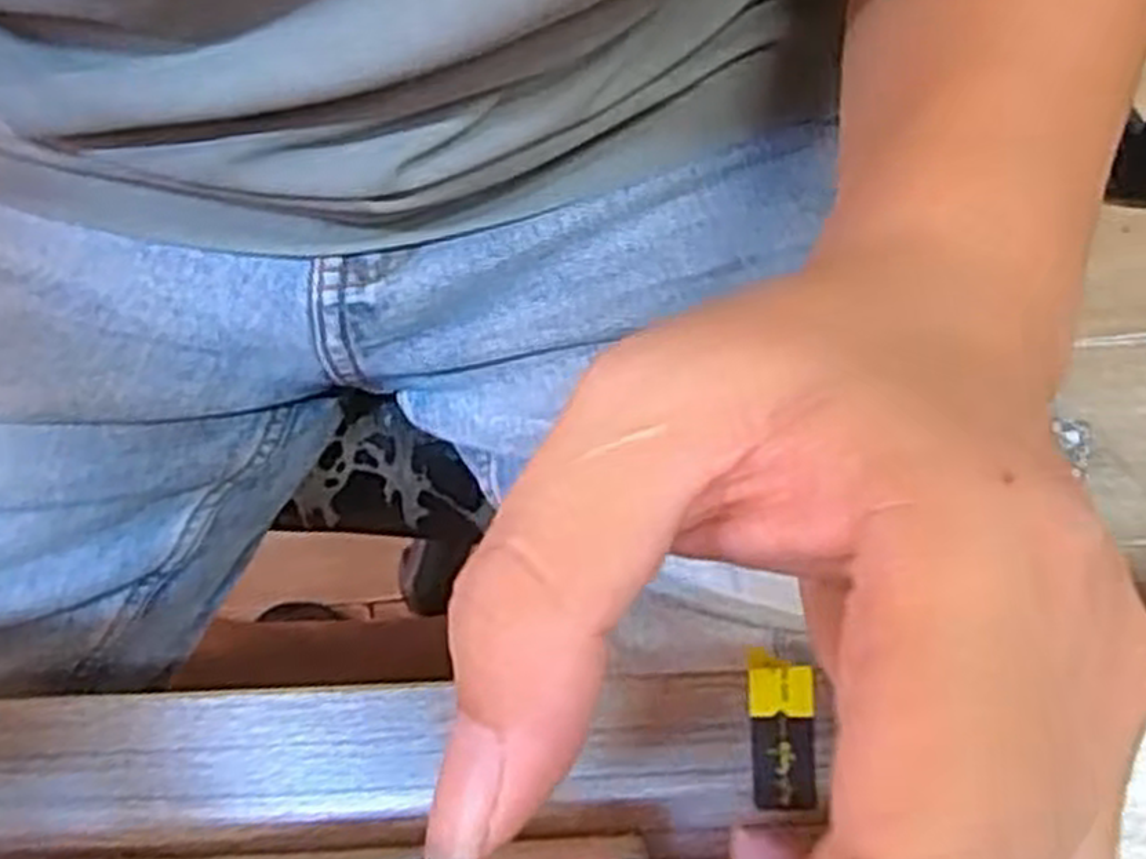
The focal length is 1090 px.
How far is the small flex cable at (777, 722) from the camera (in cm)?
19.9
